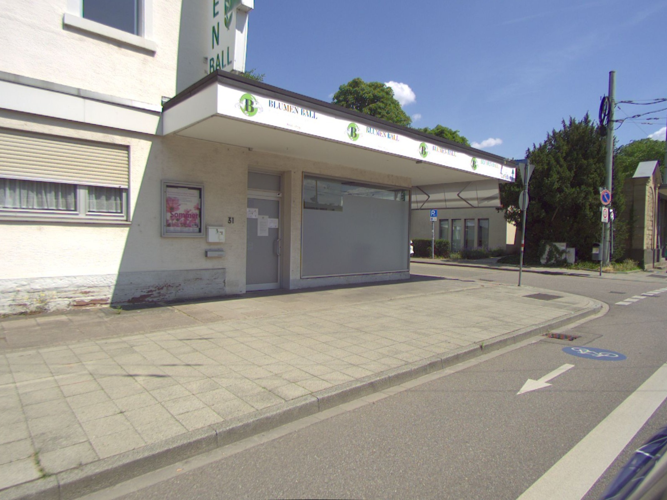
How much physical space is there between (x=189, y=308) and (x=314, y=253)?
12.9 ft

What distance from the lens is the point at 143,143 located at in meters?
7.30

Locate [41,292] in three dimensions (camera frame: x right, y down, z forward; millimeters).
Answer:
(-4566, 638, 6285)

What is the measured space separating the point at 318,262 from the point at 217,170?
3387 mm

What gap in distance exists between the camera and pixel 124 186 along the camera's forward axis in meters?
7.19

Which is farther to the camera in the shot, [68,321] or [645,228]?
[645,228]

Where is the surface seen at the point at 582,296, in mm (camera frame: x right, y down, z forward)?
(6305, 1119, 10791)

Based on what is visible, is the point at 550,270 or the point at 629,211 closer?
the point at 550,270

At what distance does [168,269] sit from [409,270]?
9929 mm

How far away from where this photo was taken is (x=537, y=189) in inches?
806

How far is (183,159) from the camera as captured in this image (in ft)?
25.6

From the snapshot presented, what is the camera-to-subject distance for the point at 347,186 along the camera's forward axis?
47.2ft

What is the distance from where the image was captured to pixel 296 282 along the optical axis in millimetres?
9841

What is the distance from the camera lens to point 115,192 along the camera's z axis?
7.17 metres

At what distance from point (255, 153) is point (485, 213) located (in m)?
23.5

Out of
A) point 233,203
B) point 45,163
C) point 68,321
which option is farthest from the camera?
point 233,203

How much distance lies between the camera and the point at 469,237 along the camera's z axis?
1154 inches

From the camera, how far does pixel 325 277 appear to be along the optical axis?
10.5 meters

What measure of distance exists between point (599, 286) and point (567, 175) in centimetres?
832

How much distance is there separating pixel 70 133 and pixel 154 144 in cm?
135

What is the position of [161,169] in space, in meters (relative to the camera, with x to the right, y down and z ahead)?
(-3.21, -1.45, 7.56)

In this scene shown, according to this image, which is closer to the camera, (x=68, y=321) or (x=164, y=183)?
(x=68, y=321)

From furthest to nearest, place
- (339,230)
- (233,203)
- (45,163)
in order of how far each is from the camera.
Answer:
1. (339,230)
2. (233,203)
3. (45,163)
